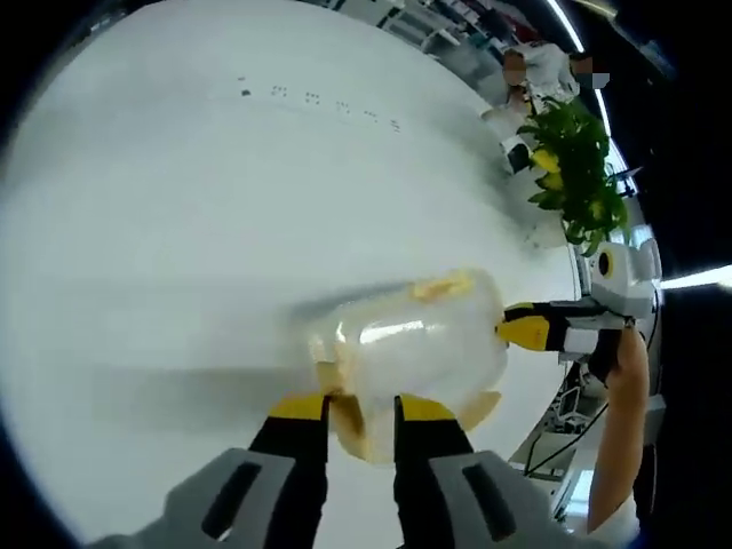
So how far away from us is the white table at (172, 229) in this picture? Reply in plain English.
I'd say 0.137 m.
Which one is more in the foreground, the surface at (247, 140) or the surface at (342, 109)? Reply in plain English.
The surface at (247, 140) is closer.
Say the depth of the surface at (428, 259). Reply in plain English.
0.267 m.
